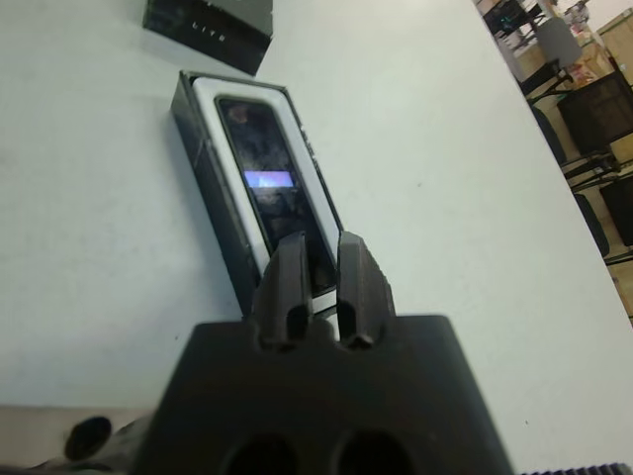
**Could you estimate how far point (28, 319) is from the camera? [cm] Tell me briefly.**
Point (28, 319) is at a depth of 8.0 cm.

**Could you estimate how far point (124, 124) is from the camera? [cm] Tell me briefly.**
Point (124, 124) is at a depth of 11.2 cm.

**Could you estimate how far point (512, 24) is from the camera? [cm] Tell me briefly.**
Point (512, 24) is at a depth of 328.1 cm.

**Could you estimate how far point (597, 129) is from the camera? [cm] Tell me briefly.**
Point (597, 129) is at a depth of 192.9 cm.

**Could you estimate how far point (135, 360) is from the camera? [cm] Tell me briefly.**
Point (135, 360) is at a depth of 9.1 cm.

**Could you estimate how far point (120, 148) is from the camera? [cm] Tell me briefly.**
Point (120, 148) is at a depth of 10.9 cm.

